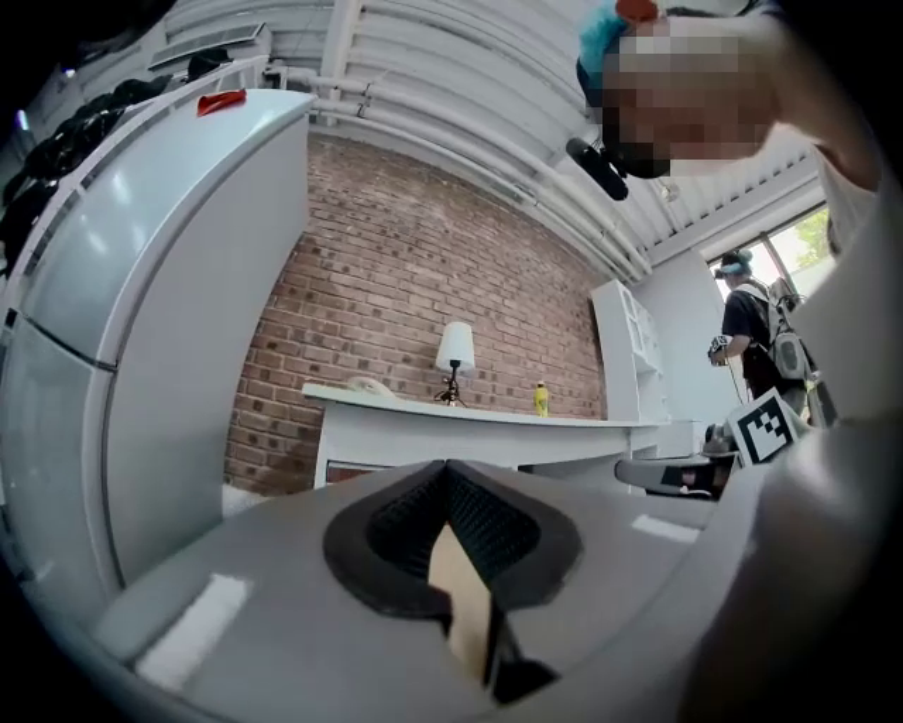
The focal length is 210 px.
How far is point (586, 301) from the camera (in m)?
1.749
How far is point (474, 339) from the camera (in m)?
1.075
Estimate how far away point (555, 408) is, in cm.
122.4
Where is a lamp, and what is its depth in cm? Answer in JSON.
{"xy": [456, 350], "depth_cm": 80.1}
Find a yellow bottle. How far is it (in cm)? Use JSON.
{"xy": [541, 397], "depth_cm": 94.7}
